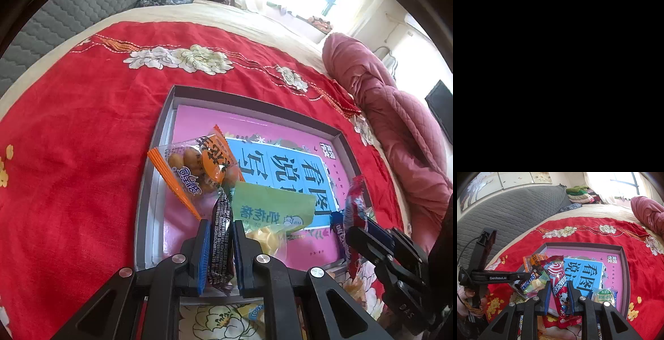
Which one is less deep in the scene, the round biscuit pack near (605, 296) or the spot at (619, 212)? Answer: The round biscuit pack near (605, 296)
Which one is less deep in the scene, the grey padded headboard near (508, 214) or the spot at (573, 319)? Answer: The spot at (573, 319)
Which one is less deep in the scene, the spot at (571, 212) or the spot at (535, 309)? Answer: The spot at (535, 309)
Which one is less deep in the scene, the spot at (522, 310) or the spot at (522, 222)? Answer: The spot at (522, 310)
